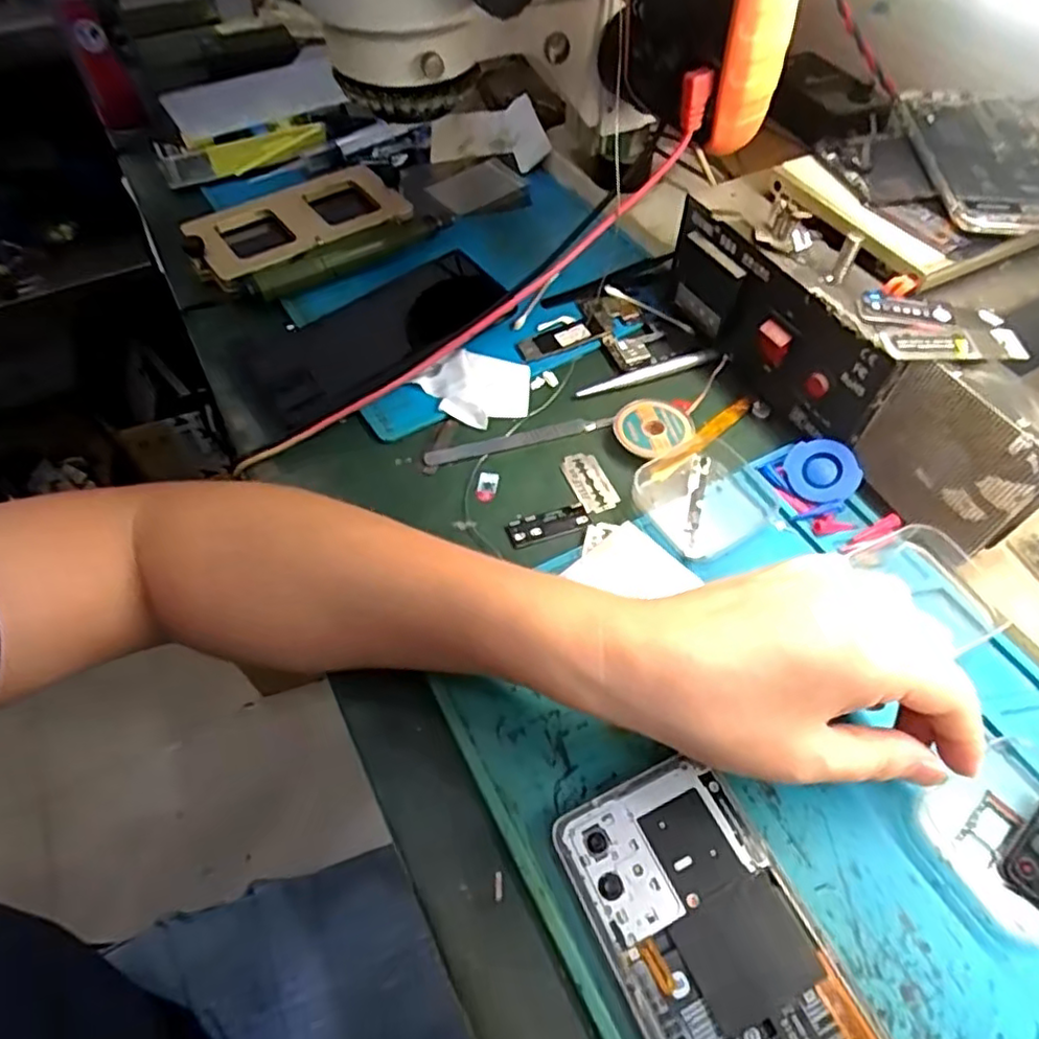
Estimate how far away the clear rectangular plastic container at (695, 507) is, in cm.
36.6
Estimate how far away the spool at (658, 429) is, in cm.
39.7
